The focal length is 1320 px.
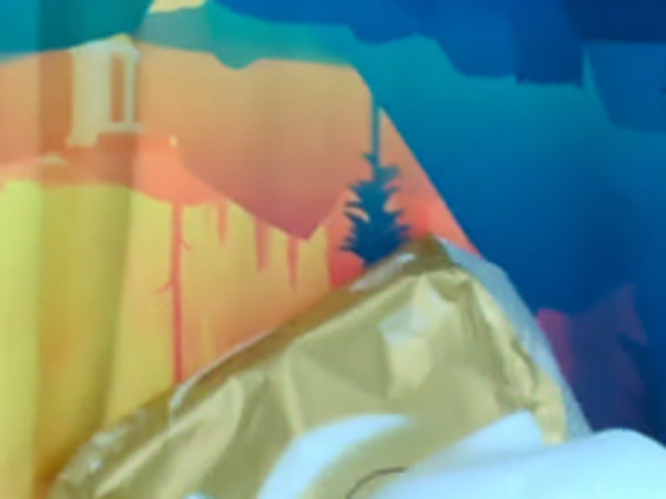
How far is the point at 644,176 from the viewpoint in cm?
38.0

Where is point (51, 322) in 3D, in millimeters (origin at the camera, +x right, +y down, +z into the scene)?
(-80, 21, 378)

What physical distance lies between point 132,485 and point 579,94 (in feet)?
0.547

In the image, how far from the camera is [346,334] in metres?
0.337

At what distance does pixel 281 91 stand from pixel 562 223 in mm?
89

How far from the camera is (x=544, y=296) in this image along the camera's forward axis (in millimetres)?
381

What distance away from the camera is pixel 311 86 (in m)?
0.379

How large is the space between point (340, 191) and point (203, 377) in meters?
0.066

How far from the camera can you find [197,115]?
0.379 m

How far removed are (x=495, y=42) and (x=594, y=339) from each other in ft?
0.298

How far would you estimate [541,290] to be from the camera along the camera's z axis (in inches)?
14.98

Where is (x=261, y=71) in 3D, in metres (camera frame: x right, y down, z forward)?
(-0.021, -0.051, 0.378)

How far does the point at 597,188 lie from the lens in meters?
0.380

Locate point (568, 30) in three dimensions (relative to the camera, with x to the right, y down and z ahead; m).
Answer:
(0.068, -0.063, 0.378)

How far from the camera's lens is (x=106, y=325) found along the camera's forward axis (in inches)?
14.94

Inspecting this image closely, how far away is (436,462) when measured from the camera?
32.7 cm

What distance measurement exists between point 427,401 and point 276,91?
0.103 metres

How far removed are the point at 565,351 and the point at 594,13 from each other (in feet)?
0.322
